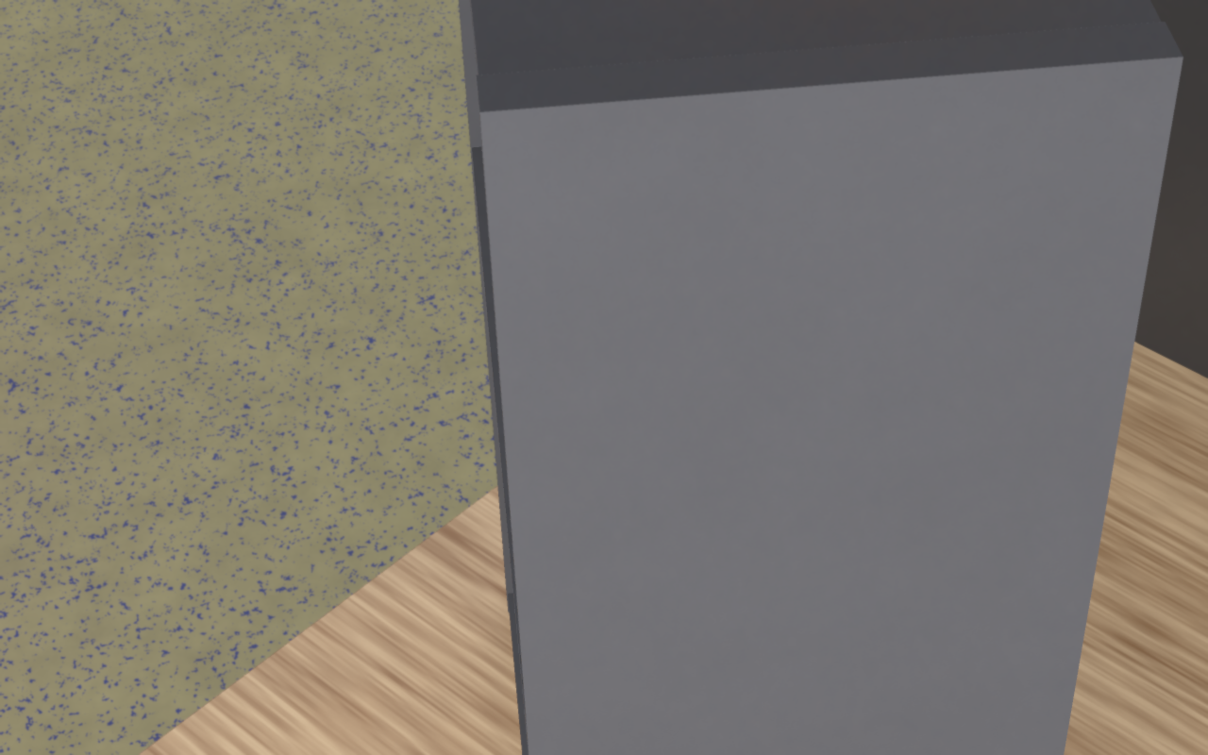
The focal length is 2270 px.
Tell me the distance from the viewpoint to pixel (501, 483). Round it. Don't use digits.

Forty-one inches.

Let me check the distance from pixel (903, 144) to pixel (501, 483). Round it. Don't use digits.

Twenty-three inches.

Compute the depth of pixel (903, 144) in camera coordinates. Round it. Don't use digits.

Twenty inches.

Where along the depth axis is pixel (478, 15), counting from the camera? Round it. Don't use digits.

Twenty inches.

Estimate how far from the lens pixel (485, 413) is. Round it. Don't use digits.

One hundred inches.

